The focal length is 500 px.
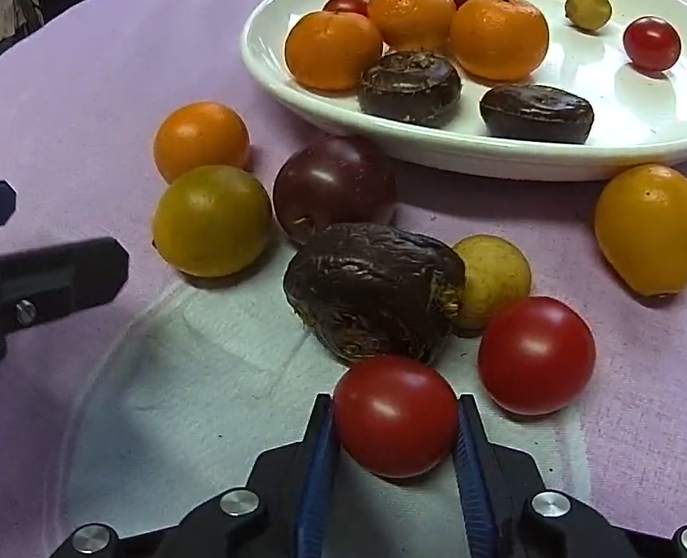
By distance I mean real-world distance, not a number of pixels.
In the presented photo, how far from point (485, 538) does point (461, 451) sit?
29 millimetres

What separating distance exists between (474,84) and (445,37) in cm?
2.8

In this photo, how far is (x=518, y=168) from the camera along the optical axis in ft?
0.488

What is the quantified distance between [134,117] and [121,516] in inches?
8.18

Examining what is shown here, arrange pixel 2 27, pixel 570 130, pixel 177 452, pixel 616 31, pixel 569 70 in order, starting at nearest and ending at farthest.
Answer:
pixel 177 452
pixel 570 130
pixel 569 70
pixel 616 31
pixel 2 27

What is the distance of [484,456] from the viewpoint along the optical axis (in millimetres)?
91

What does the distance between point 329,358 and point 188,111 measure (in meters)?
0.114

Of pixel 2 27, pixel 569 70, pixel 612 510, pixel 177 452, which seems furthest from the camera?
pixel 2 27

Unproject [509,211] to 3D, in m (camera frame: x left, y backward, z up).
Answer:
(-0.058, -0.169, 0.024)

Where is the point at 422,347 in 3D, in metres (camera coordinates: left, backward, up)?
(-0.019, -0.122, -0.017)

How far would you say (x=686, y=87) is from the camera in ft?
0.640

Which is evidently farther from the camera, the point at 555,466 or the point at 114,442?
the point at 114,442

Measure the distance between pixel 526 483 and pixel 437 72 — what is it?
15.4cm

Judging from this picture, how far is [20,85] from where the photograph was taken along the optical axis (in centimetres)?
32.2

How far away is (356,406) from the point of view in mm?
109

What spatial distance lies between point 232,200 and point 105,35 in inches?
12.07

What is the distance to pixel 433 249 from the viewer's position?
12.0 centimetres

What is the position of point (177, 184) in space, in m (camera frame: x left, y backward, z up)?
(0.056, -0.159, 0.031)

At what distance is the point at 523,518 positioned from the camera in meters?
0.073

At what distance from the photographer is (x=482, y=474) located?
0.283ft

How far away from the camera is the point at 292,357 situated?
148mm

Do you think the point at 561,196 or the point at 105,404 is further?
the point at 561,196

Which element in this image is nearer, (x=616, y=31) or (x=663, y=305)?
(x=663, y=305)
